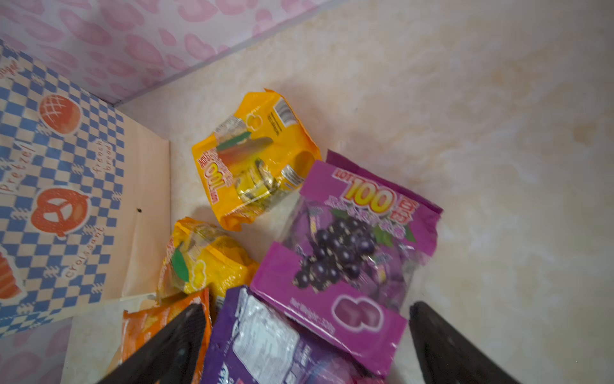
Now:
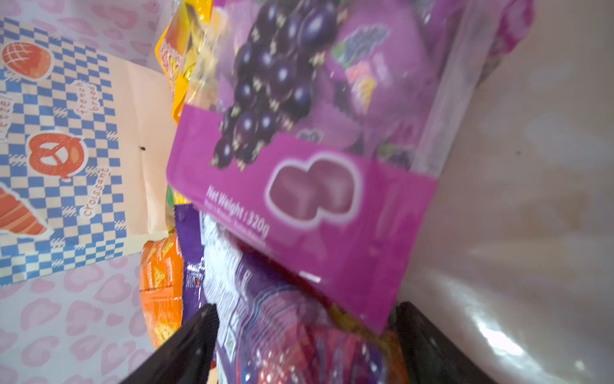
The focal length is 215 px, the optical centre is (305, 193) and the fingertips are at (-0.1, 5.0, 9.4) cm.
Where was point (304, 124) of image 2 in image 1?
[353, 279]
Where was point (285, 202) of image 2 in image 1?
[343, 316]
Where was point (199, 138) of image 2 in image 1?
[282, 264]
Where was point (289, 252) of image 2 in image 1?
[346, 341]
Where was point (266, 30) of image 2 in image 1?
[338, 231]
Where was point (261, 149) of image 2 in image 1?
[329, 285]
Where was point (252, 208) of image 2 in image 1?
[323, 316]
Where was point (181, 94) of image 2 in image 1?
[229, 201]
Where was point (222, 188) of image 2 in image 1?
[302, 301]
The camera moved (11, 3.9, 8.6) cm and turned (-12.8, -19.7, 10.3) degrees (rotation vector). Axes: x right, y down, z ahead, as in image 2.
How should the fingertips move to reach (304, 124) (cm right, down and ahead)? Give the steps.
In image 1: (353, 279)
Lens distortion: small
Corrected for the turn = (353, 279) rotated by (12.8, 19.7, -10.3) degrees = (447, 218)
Parallax in x = 447 - 304 = 143 px
Pixels from centre = 447 - 305 = 142 px
Depth = (focal length * move right - pixels from centre * move ahead) / parallax = (215 * 11 - 142 * 8.6) / 143 = (2365 - 1221.2) / 143 = 1143.8 / 143 = 8.0 cm
Right of the camera ≈ 0.0 cm
Down from the camera ≈ -2.4 cm
From the fingertips = (right, down, depth) - fingertips = (0.0, -2.4, 8.0) - (-0.1, 5.0, 9.4) = (0.1, -7.4, -1.4) cm
Between the fingers? no
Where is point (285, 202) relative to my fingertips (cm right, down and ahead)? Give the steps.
In image 1: (343, 316)
Lens distortion: small
Corrected for the turn = (343, 316) rotated by (12.8, 19.7, -10.3) degrees = (439, 255)
Parallax in x = 439 - 285 = 154 px
Pixels from centre = 439 - 305 = 134 px
Depth = (focal length * move right - pixels from centre * move ahead) / parallax = (215 * 11 - 134 * 8.6) / 154 = (2365 - 1152.4) / 154 = 1212.6 / 154 = 7.9 cm
Right of the camera = (x - centre x) * depth / focal length = (285 - 305) * 7.9 / 215 = -0.7 cm
Down from the camera = (y - centre y) * depth / focal length = (202 - 193) * 7.9 / 215 = 0.3 cm
From the fingertips = (right, down, depth) - fingertips = (-0.7, 0.3, 7.9) - (-0.1, 5.0, 9.4) = (-0.6, -4.7, -1.5) cm
Between the fingers? no
